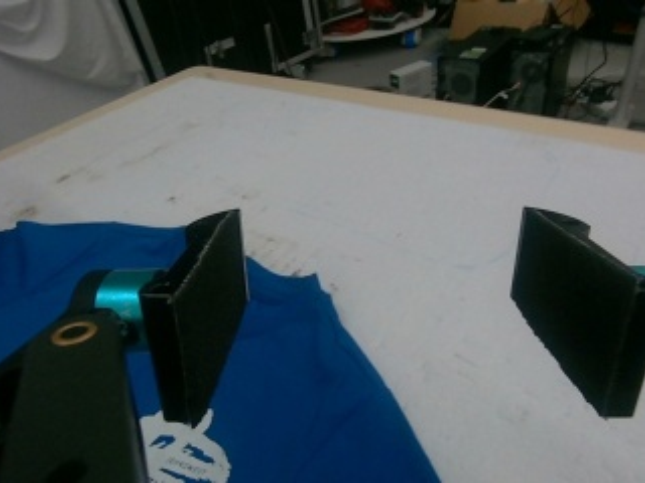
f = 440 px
> Compute the norm of the vector from the spot at 383,127 to the shirt at 303,401. (in cm) Leave out the unit.
32.5
> Can you tell how far the shirt at 303,401 is from the camera? (in cm) Leave out the unit.
23.0
> Which is the more faraway one, the spot at 476,212 or the spot at 132,83?
spot at 132,83
> In this photo, does the spot at 383,127 lie less than 60 cm from the point the shot was taken from?
yes
> Distance of the spot at 75,43 from the lens? (in cm) Leave out the unit.
171.8
> Out of the spot at 539,306 and the spot at 297,232, which one is the farther away?
spot at 297,232
